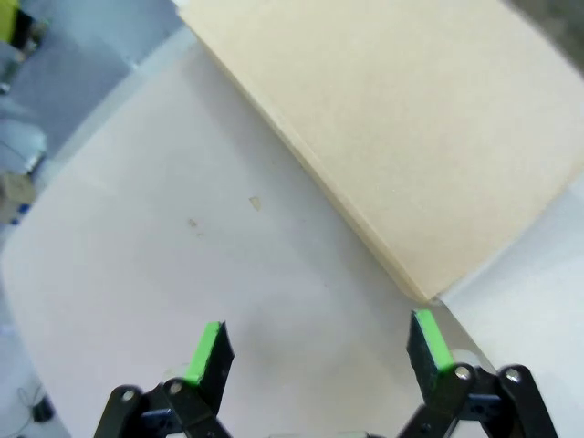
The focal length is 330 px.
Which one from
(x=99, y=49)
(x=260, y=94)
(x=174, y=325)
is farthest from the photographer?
(x=99, y=49)

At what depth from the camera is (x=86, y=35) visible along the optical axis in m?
1.500

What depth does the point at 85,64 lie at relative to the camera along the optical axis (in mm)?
1474

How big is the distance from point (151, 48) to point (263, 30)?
1.592 m

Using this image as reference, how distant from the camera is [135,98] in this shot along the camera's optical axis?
1.048 feet

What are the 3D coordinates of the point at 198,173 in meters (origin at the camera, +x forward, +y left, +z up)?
(0.288, 0.084, 0.045)

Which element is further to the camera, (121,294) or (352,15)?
(121,294)

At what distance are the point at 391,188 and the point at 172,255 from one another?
21.0cm

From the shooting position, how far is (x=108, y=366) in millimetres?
286

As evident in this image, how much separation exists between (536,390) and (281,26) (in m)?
0.206

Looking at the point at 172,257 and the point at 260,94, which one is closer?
the point at 260,94

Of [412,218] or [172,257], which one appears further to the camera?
[172,257]

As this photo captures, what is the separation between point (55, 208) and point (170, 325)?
0.697 feet

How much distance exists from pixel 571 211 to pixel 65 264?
1.468 feet

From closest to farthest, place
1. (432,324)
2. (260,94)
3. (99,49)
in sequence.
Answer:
(432,324) < (260,94) < (99,49)

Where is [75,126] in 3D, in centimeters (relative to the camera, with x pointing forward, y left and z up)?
(144.3, 115.0, 51.8)

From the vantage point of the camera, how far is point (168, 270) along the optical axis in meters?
0.283

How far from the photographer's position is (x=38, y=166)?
1453 mm

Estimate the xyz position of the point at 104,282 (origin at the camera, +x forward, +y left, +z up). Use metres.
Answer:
(0.298, 0.191, -0.060)

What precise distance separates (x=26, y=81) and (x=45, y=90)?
0.327 meters

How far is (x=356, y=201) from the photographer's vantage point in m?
0.153

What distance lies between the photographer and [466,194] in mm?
131

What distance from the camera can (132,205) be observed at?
30.0cm
